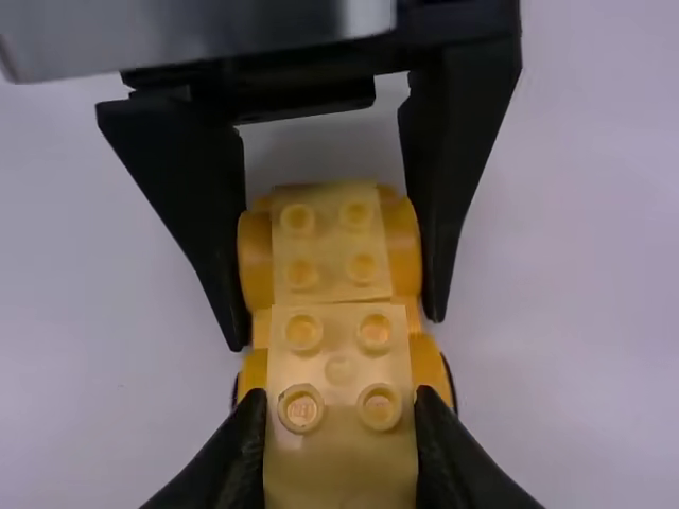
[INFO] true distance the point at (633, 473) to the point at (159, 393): 6.0 inches
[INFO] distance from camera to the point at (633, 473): 5.0 inches
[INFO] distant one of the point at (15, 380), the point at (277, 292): The point at (15, 380)
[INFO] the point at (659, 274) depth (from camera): 6.1 inches
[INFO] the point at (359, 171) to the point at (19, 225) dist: 5.4 inches
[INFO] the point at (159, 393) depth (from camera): 5.4 inches
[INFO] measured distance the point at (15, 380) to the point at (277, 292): 4.0 inches
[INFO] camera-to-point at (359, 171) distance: 6.9 inches
